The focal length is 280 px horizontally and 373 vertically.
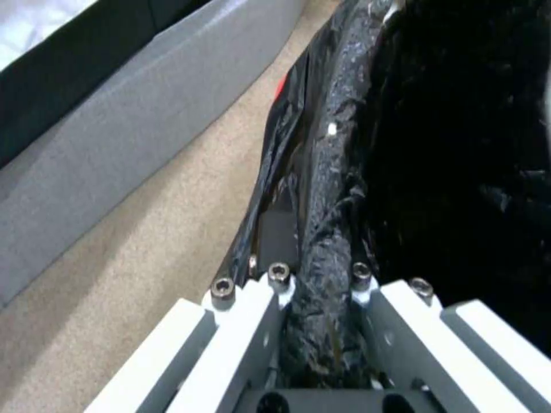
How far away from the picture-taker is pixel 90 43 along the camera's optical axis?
0.391 metres

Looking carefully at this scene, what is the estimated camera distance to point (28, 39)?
0.972 ft

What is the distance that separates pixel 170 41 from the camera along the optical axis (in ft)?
1.675

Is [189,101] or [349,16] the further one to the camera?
[189,101]

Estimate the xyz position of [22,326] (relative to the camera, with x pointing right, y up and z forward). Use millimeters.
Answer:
(-399, -143, 437)

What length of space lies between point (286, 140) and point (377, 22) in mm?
62

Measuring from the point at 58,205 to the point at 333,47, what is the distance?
1.613 feet

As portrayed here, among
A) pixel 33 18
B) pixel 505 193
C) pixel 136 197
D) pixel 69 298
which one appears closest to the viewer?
pixel 505 193

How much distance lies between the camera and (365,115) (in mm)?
126

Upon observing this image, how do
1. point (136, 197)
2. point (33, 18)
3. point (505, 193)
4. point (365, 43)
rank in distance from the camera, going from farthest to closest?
1. point (136, 197)
2. point (33, 18)
3. point (505, 193)
4. point (365, 43)

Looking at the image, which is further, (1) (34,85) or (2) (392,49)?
(1) (34,85)

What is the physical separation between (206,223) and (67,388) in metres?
0.281

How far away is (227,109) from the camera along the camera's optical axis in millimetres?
697

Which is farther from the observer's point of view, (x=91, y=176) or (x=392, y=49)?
(x=91, y=176)

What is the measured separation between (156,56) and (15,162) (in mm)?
239

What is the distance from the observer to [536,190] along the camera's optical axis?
181mm

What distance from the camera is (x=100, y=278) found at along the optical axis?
1.576 feet

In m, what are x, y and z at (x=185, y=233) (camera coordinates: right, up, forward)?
(-0.169, -0.040, 0.531)

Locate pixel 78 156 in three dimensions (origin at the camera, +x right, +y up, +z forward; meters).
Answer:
(-0.313, 0.058, 0.441)

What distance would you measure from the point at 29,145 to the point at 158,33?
250 millimetres

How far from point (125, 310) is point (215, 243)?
0.554 ft

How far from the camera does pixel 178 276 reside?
48.9 cm

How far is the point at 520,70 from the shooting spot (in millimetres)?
164
